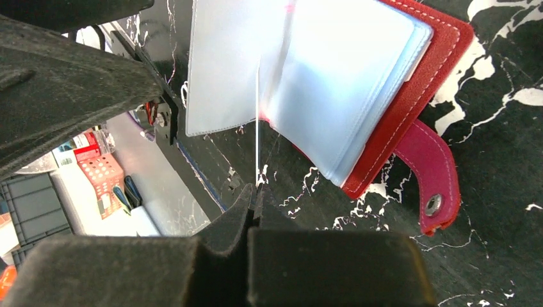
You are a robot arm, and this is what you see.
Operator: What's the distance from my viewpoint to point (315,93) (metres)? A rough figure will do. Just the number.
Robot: 0.16
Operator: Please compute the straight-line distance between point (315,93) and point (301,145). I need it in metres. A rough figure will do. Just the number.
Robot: 0.04
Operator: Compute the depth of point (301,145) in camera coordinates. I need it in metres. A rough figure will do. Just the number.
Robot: 0.18
